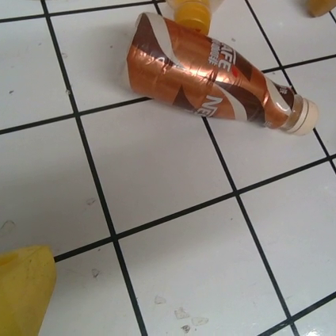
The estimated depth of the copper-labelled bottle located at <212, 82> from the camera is 226 mm.
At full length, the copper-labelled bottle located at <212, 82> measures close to 144 mm.
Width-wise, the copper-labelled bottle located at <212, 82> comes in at 56 mm.
